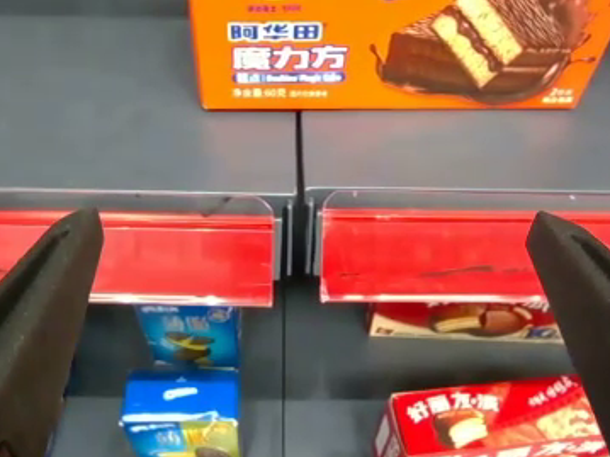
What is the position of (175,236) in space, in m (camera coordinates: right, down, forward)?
(-0.055, 0.004, 0.233)

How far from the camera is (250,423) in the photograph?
58.5cm

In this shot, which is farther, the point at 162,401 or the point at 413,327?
the point at 413,327

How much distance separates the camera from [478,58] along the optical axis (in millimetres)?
254

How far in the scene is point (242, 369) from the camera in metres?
0.621

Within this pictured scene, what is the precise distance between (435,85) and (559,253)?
0.543 feet

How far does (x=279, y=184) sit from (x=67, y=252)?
14.3 cm

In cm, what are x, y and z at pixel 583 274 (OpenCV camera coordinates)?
(5.2, 0.9, 10.5)

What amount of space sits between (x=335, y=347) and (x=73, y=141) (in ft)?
1.493

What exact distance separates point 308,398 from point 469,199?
1.383 feet

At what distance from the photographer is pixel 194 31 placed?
234 mm

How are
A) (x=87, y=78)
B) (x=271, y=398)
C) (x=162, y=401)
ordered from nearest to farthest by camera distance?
1. (x=87, y=78)
2. (x=162, y=401)
3. (x=271, y=398)

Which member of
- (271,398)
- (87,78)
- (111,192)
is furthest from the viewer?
(271,398)

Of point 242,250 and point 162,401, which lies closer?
point 242,250

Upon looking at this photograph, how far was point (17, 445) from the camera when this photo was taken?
7.8 cm

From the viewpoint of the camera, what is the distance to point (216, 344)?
0.562 m

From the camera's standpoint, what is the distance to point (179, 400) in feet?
1.537

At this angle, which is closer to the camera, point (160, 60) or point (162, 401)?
point (160, 60)

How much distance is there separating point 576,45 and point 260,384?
475mm

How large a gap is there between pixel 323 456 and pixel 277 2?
1.558 ft

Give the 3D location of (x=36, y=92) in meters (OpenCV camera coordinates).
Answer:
(-0.133, -0.067, 0.270)

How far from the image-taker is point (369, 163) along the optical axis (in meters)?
0.248

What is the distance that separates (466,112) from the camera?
10.77 inches
